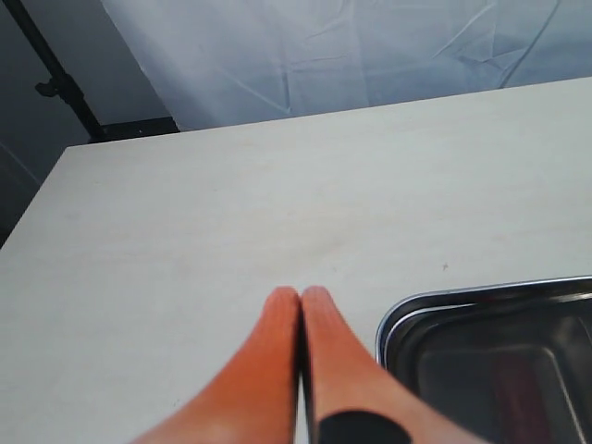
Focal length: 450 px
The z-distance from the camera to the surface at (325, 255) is 0.435 m.
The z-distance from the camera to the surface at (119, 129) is 1.001 m.
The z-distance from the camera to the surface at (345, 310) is 0.390 m.
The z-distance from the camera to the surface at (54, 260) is 0.516 m.
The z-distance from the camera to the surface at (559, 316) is 0.304 m.
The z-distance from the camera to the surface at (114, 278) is 0.476 m.
